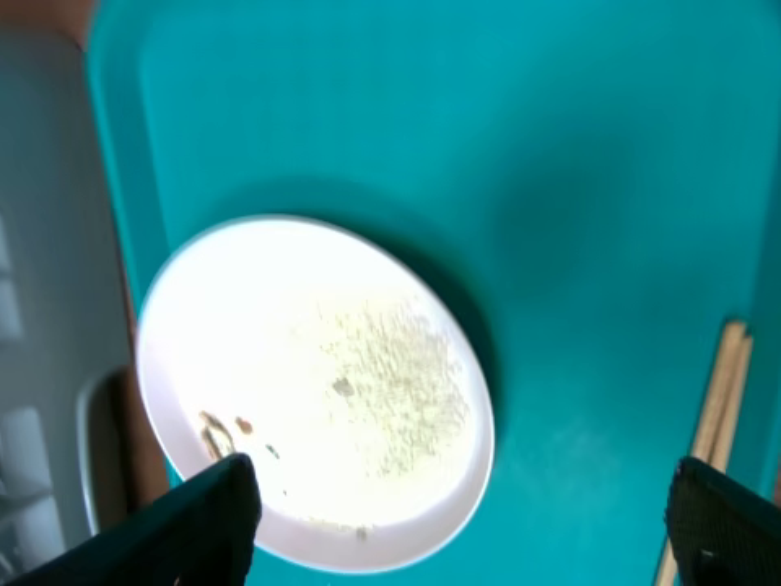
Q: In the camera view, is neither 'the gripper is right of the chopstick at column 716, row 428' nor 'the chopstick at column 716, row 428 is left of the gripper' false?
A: no
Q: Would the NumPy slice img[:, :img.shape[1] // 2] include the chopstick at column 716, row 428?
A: no
